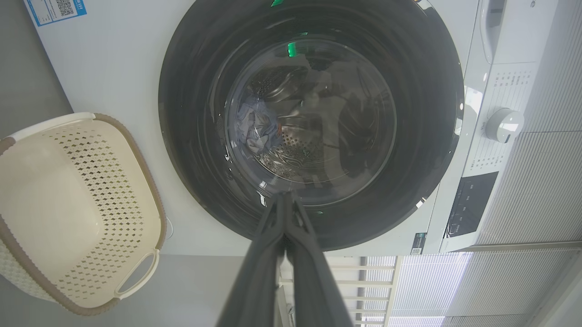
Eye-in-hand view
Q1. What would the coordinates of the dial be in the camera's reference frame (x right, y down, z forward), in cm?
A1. [33.9, -7.9, 34.4]

